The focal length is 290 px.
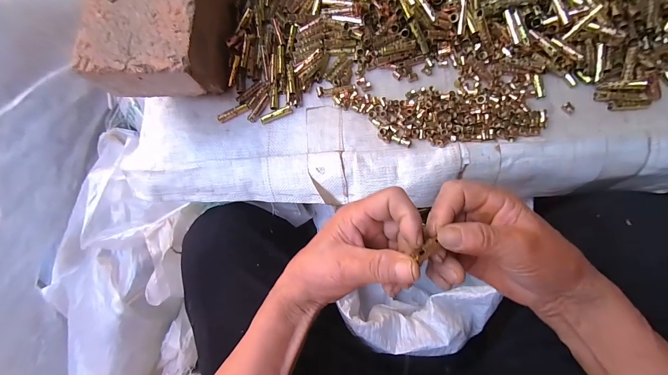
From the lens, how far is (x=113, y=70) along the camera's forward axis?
0.888ft

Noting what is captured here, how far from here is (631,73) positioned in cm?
31.1

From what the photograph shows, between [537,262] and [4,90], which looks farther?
[4,90]

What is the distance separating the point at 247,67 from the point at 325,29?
0.11 metres

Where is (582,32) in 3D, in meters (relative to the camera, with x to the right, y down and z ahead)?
(0.270, -0.169, 0.316)

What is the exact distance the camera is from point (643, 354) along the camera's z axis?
20.5 cm

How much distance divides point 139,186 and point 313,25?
0.30 m

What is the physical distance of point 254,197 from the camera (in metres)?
0.36

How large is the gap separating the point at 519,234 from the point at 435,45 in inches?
9.57

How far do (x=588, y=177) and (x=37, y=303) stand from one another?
2.949 feet

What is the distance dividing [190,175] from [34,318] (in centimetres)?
49.7

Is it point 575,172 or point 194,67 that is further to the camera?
point 575,172

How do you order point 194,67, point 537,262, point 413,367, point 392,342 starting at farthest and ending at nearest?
1. point 413,367
2. point 392,342
3. point 194,67
4. point 537,262

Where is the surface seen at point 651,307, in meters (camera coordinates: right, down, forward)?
(0.614, 0.232, 0.562)

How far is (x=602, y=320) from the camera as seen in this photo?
0.694ft

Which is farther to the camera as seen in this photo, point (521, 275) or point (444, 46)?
point (444, 46)

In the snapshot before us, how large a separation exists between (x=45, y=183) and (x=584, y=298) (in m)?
0.80

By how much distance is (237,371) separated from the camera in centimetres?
24.8

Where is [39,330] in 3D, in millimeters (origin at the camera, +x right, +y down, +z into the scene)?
(-550, 268, 543)

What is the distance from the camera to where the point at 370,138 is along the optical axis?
1.113 feet

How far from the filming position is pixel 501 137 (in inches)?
12.58

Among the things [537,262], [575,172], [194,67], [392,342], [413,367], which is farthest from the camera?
[413,367]

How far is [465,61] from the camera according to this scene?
13.33 inches
